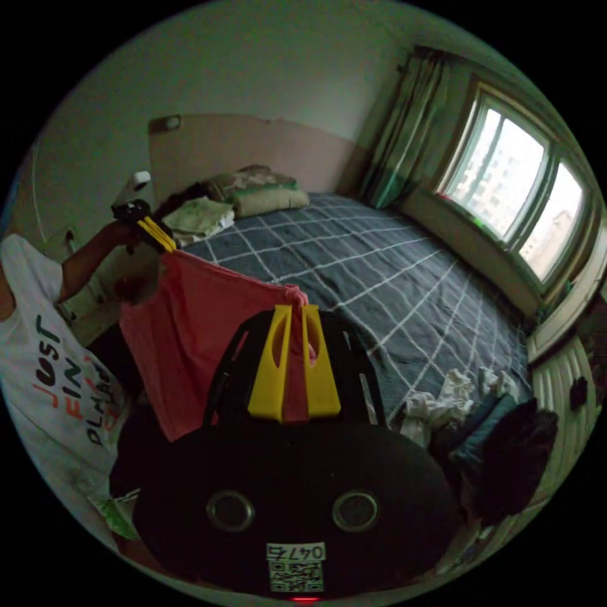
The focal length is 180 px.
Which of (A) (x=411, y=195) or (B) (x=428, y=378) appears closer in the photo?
(B) (x=428, y=378)

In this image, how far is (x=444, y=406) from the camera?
36.4 centimetres

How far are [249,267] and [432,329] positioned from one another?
78.8cm

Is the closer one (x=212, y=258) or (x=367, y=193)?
(x=212, y=258)

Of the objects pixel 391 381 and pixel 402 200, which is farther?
pixel 402 200

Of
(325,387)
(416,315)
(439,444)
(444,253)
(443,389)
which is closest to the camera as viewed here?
(325,387)

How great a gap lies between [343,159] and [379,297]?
5.045ft

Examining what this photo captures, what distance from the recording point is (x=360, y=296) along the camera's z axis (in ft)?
2.14

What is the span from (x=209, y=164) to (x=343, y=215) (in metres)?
0.98

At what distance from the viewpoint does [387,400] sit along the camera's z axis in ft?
1.42

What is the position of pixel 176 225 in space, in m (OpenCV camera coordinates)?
(-0.571, -0.366, 0.613)

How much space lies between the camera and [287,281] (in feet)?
2.01

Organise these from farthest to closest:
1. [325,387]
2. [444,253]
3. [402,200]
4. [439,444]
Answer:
[402,200] → [444,253] → [439,444] → [325,387]

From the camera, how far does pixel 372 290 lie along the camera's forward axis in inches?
27.25

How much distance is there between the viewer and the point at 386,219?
137.8cm

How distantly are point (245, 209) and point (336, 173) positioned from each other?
1202mm

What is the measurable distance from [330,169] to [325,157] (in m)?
0.15

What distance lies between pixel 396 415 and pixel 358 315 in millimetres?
342

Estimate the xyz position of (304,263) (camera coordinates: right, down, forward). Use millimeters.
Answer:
(-5, -180, 697)

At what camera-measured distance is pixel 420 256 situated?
3.470ft

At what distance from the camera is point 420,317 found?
676 millimetres

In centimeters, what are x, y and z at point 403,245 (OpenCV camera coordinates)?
(67.8, -43.5, 108.4)

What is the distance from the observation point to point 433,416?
0.37 meters
